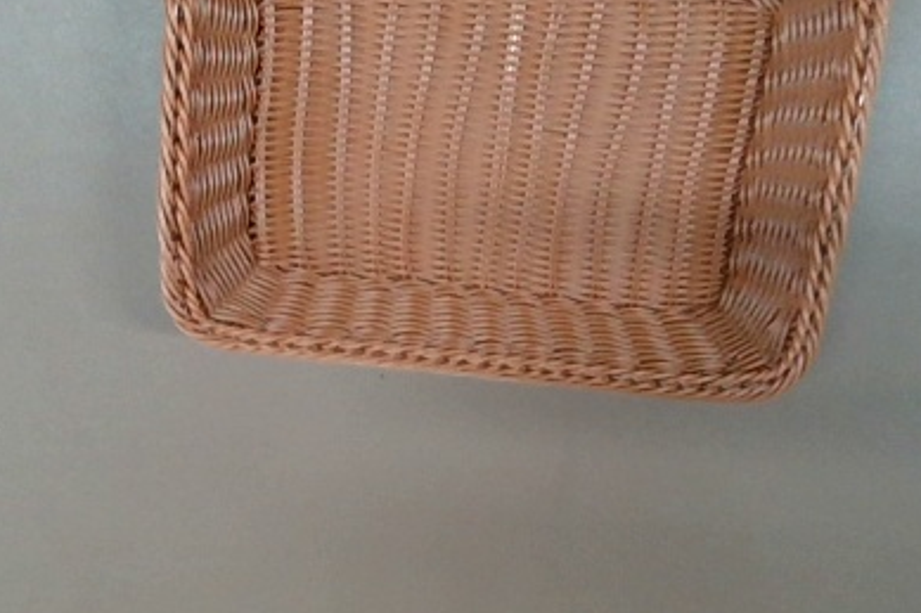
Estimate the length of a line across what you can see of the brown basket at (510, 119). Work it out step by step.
Real span ≈ 34.4 cm
Edges: (167, 82), (859, 159)
Span in pixels = √((859 − 167)² + (159 − 82)²) = 696 px
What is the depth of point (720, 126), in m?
0.51
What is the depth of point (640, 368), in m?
0.49
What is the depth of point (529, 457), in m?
0.57
